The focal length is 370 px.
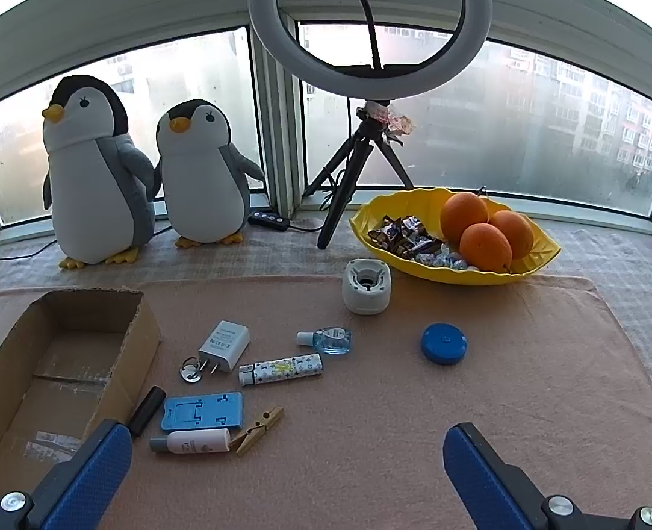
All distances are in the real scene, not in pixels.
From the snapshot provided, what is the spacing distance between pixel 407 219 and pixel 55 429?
512 millimetres

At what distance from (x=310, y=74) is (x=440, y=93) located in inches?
10.14

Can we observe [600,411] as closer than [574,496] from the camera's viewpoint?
No

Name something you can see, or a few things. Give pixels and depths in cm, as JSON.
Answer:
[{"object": "cardboard box", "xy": [55, 379], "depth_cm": 32.6}, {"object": "black cylinder", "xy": [147, 410], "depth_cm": 29.9}, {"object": "white bottle", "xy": [194, 442], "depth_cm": 27.3}, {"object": "small blue-liquid bottle", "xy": [326, 340], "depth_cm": 37.2}, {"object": "blue phone stand", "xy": [202, 410], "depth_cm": 31.0}, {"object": "white charger", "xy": [225, 345], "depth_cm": 35.4}]

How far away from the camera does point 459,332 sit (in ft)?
1.259

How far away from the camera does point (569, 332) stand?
39.8 cm

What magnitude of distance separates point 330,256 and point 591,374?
0.379 meters

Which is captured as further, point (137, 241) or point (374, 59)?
point (137, 241)

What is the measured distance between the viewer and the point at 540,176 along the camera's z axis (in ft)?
2.069

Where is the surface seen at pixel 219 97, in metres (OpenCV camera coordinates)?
(-0.158, -0.266, 0.525)

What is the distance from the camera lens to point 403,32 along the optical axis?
1.561ft

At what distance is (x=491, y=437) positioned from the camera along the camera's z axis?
0.963ft

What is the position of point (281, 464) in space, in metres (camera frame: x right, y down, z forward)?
(-0.035, 0.165, 0.276)

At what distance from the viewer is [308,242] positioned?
1.792 ft

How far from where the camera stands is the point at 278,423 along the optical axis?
0.310m

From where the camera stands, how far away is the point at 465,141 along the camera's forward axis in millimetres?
593

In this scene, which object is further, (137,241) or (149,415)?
(137,241)

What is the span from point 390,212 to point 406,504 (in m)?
0.406
